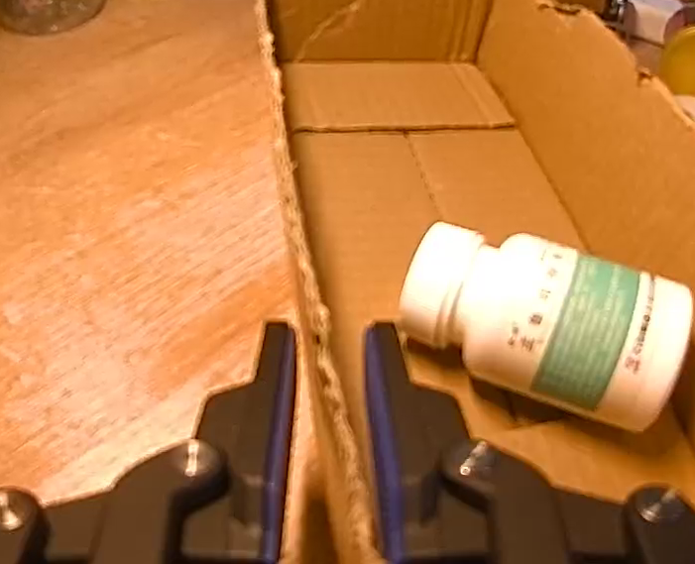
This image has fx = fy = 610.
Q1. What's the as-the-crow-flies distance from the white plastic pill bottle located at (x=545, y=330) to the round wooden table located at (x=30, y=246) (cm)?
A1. Just about 16.2 cm.

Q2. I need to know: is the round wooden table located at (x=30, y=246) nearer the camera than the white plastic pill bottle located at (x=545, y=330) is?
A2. No

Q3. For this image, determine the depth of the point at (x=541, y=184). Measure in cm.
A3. Depth: 24.1 cm.

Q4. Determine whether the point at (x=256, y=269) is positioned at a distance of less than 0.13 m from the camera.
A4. No

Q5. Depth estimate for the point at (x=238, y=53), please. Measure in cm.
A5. Somewhere near 28.6 cm.

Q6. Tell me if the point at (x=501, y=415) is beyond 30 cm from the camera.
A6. No

